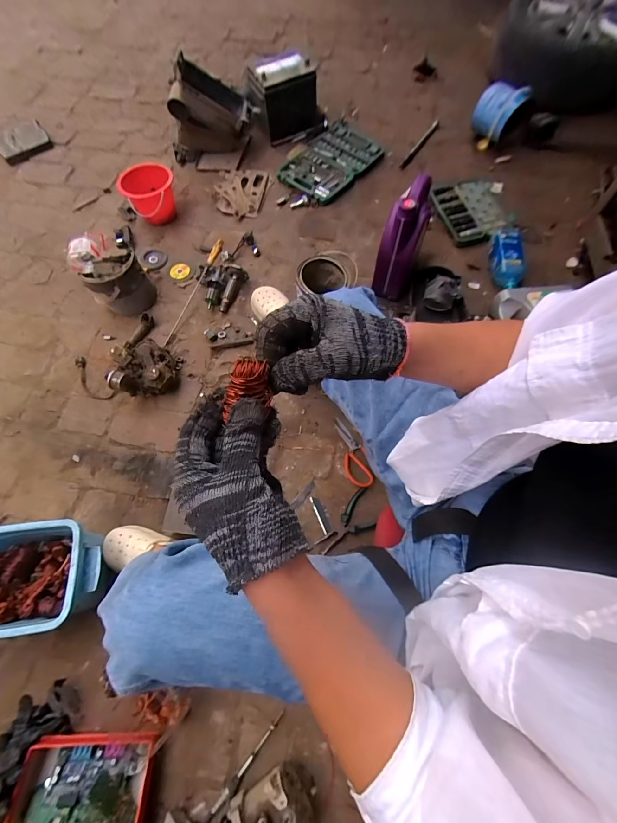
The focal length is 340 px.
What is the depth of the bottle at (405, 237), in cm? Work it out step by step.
Endpoints: (425, 173), (382, 299)
Physical size ≈ 37.1 cm
Size in the image = √((425 − 382)² + (299 − 173)²) = 133 px
Distance = focal length × physical size ÷ size in the image = 340 × 37.1 ÷ 133 = 94.8 cm
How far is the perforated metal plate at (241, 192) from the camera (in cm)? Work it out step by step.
Endpoints: (212, 194), (265, 194)
Physical size ≈ 19.3 cm
Size in the image = 265 − 212 = 53 px
Distance = focal length × physical size ÷ size in the image = 340 × 19.3 ÷ 53 = 123.8 cm
